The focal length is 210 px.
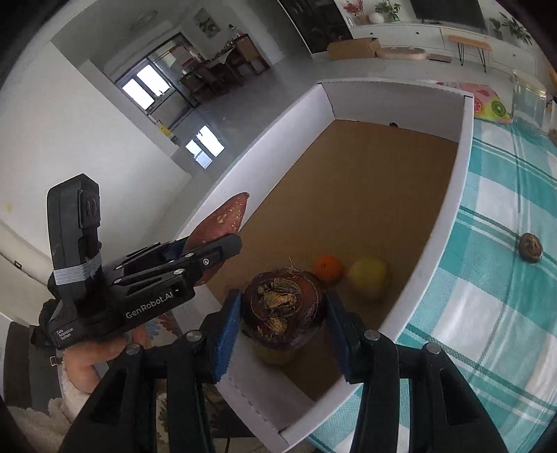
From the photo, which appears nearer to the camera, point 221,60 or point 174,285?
point 174,285

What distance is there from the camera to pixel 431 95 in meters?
0.209

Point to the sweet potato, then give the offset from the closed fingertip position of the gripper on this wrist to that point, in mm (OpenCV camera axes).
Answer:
[226, 216], offset (-45, -55, 37)

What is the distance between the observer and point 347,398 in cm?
10.7

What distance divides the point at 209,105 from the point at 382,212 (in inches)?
175.35

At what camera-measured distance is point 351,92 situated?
31.7cm

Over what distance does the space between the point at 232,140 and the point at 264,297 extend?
2.273 meters

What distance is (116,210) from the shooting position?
5.151 ft

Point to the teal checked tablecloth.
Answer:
(504, 296)

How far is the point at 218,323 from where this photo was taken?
0.284ft

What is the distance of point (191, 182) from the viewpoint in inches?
80.78

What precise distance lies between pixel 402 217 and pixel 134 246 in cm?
241.0

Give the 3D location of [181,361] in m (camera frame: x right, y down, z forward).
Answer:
(-0.035, 0.042, 0.060)

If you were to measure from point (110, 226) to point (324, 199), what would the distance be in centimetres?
218.8

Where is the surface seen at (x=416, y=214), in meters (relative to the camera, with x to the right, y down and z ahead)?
(0.168, -0.031, 0.230)

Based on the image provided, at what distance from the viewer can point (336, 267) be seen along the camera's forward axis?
0.239 m

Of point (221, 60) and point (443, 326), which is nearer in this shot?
point (443, 326)

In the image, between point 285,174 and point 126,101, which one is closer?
point 285,174

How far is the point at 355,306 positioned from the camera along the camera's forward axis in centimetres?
21.9

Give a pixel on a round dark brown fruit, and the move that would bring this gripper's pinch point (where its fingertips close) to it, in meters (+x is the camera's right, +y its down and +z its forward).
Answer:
(282,306), offset (-0.001, -0.004, -0.028)
